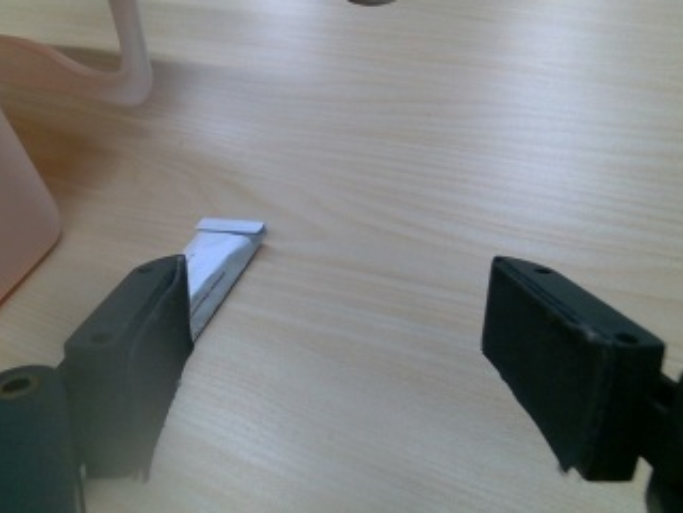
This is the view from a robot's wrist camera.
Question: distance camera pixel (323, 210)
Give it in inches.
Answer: Around 9.0 inches.

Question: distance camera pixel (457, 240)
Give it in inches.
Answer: Around 8.5 inches.

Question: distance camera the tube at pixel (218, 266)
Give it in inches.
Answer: Around 7.5 inches.

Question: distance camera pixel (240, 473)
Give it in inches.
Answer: Around 6.0 inches.

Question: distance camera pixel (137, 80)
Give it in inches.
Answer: Around 10.1 inches.

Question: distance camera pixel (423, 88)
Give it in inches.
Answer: Around 11.6 inches.

